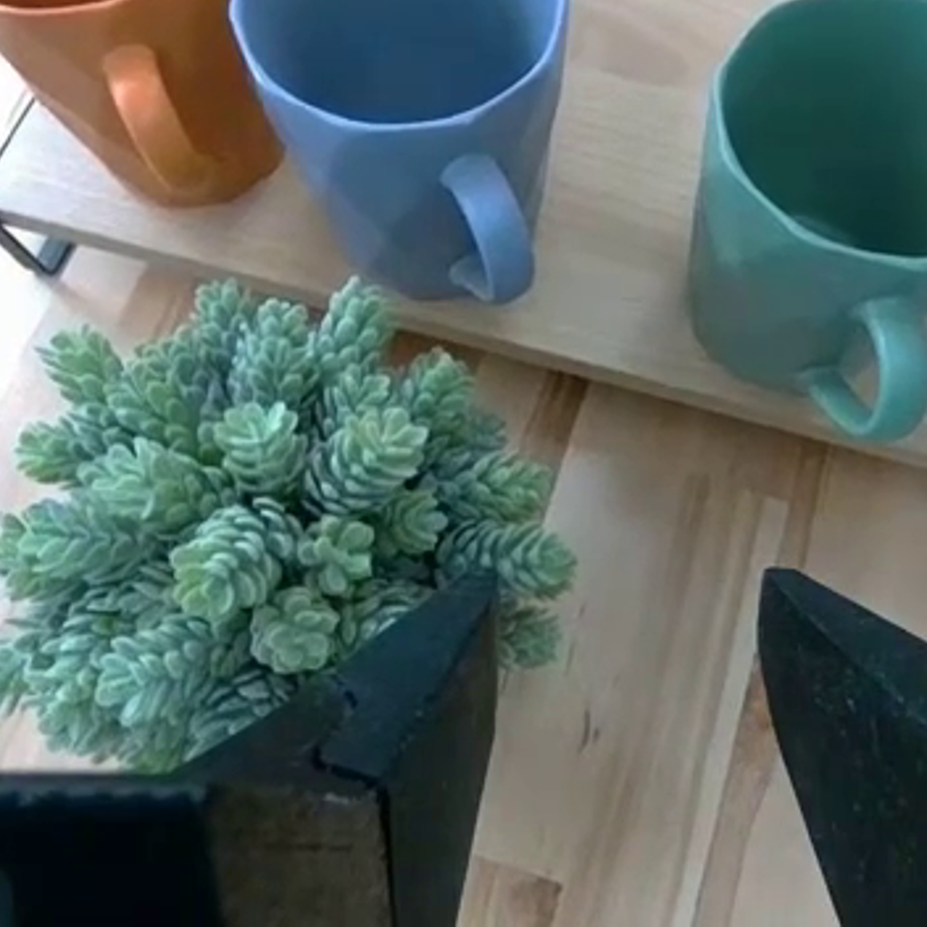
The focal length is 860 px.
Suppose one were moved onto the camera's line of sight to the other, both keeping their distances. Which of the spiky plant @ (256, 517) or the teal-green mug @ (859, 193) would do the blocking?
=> the spiky plant
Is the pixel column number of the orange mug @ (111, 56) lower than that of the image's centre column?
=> yes
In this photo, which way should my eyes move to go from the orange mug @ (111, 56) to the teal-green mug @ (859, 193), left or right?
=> right
